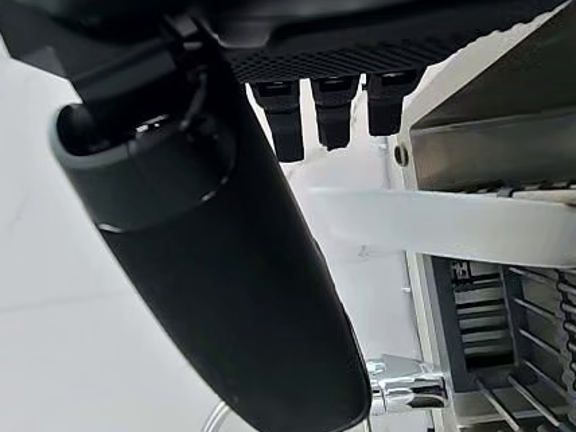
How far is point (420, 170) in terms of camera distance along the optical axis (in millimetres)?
408

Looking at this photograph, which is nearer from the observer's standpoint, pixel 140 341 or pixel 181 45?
pixel 181 45

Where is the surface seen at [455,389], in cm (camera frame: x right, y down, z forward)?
(16.9, 17.4, 42.1)

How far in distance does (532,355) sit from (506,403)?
0.051m

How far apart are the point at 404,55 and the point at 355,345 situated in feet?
0.201

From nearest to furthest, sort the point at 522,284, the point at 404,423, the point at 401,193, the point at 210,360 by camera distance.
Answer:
the point at 210,360
the point at 401,193
the point at 522,284
the point at 404,423

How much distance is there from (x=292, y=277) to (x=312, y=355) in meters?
0.018

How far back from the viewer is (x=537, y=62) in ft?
0.693

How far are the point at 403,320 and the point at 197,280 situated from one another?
553 mm

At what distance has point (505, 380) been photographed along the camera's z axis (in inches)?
16.01

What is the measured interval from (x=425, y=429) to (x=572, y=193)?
0.496m

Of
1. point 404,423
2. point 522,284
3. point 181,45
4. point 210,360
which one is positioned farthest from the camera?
point 404,423

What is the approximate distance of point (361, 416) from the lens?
0.302 feet

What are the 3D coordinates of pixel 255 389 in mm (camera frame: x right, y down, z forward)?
(-6, 33, 79)

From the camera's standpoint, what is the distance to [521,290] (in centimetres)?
39.1

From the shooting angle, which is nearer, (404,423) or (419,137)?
(419,137)

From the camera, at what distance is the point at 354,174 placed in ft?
1.846

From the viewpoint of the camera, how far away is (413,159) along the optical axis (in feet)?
1.341

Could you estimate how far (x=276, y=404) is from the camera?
81mm

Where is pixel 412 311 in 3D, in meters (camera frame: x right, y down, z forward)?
(0.173, 0.131, 0.571)

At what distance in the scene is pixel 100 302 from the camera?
0.592 m

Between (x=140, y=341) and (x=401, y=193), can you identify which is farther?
(x=140, y=341)

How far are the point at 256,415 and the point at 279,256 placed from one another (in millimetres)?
37
